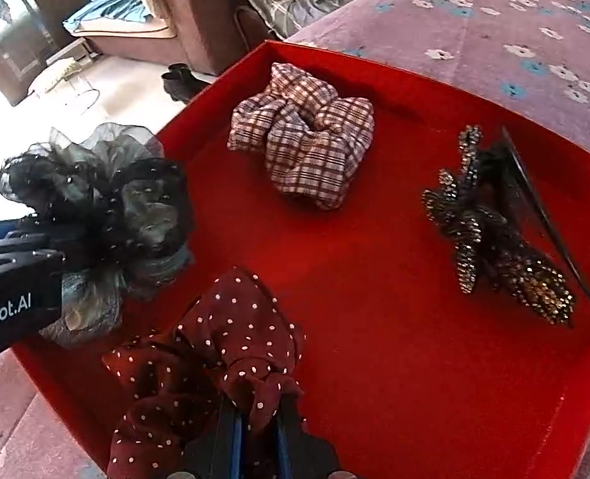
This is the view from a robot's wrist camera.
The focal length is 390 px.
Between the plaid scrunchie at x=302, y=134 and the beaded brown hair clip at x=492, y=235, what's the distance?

Just about 98 millimetres.

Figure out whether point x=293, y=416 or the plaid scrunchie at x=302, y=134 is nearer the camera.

Point x=293, y=416 is nearer the lens.

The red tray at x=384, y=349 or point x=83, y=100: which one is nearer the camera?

It's the red tray at x=384, y=349.

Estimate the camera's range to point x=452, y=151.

Point x=452, y=151 sits about 203 millimetres away.

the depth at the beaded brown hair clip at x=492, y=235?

About 137 millimetres.

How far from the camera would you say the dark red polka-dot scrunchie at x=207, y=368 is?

About 130 millimetres.

